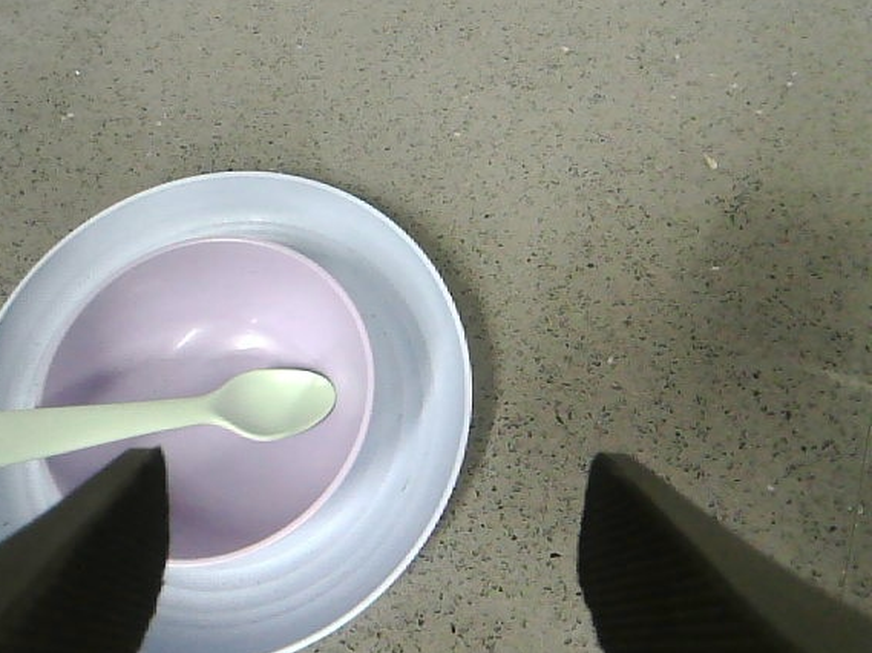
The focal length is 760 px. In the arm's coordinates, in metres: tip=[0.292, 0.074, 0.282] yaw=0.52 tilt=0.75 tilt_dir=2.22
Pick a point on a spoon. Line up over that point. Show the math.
Spoon: pixel (267, 405)
Going straight down, the gripper lands at: (434, 571)
Error right in the picture ≈ -0.071 m
Error up in the picture ≈ 0.067 m
Picture right, in the arm's axes = (cos(yaw), sin(yaw)) = (cos(0.52), sin(0.52)) = (0.868, 0.497)
Picture up, in the arm's axes = (-sin(yaw), cos(yaw)) = (-0.497, 0.868)
Move = error right × picture right + error up × picture up = -0.071 × (0.868, 0.497) + 0.067 × (-0.497, 0.868) = (-0.095, 0.023) m
New position = tip + move = (0.292, 0.074) + (-0.095, 0.023) = (0.197, 0.097) m
Distance to move = √((-0.095)² + 0.023²) = 0.098 m
Lined up before moving (within 0.02 m)? 0.098 ≥ 0.02, so no
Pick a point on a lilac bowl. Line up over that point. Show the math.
Lilac bowl: pixel (199, 313)
Going straight down, the gripper lands at: (434, 571)
Error right in the picture ≈ -0.106 m
Error up in the picture ≈ 0.111 m
Picture right, in the arm's axes = (cos(yaw), sin(yaw)) = (cos(0.52), sin(0.52)) = (0.868, 0.497)
Picture up, in the arm's axes = (-sin(yaw), cos(yaw)) = (-0.497, 0.868)
Move = error right × picture right + error up × picture up = -0.106 × (0.868, 0.497) + 0.111 × (-0.497, 0.868) = (-0.147, 0.044) m
New position = tip + move = (0.292, 0.074) + (-0.147, 0.044) = (0.145, 0.118) m
Distance to move = √((-0.147)² + 0.044²) = 0.153 m
Lined up before moving (within 0.02 m)? 0.153 ≥ 0.02, so no
